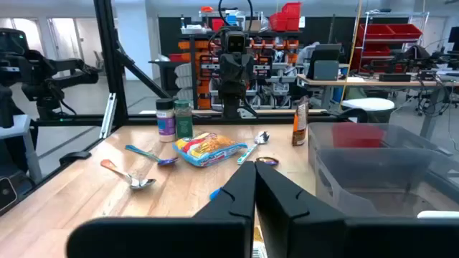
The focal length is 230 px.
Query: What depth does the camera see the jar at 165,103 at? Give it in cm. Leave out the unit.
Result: 59.4
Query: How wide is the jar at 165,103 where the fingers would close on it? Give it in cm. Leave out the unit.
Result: 4.6
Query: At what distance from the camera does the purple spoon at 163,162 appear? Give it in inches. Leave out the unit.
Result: 19.4
